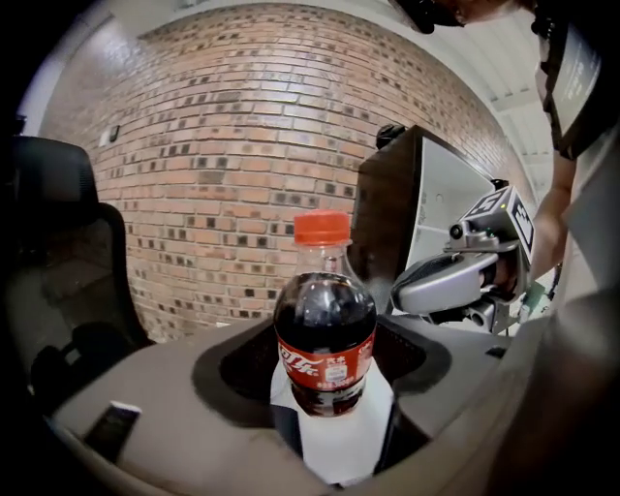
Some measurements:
**Estimate the actual length of the red cap at (317, 226).**
33 millimetres

**gripper aperture needed for the red cap at (317, 226)?**
20 millimetres

